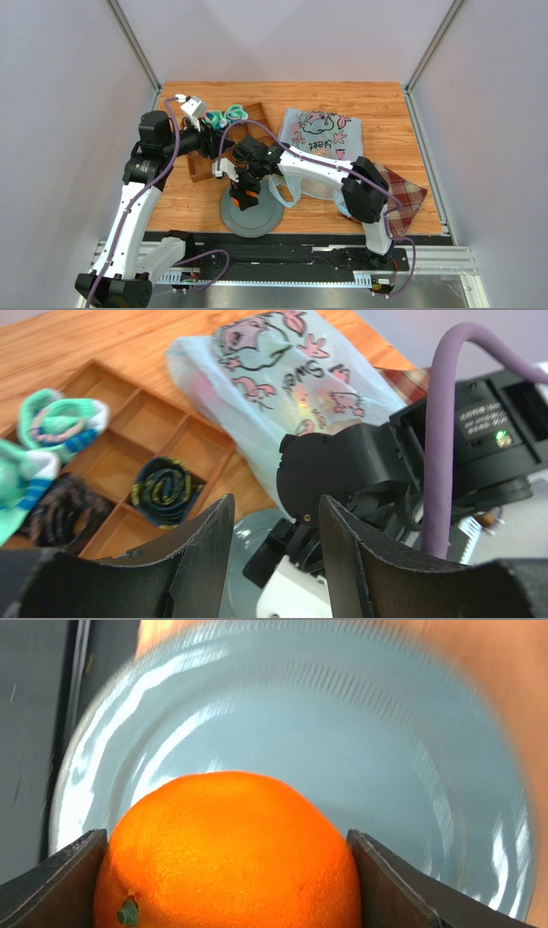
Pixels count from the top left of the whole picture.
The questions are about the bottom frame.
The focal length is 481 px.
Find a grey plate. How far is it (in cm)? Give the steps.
Location: (428, 765)
Edges: (87, 712), (521, 777)
Size in pixels = sqrt((521 - 87)^2 + (777 - 712)^2) = 439 px
Actual size: about 18.9 cm
Depth = focal length * actual size / size in pixels = 481 * 18.9 / 439 = 20.7 cm
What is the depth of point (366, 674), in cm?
20.6
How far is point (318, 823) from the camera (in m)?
0.119
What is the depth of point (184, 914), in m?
0.103
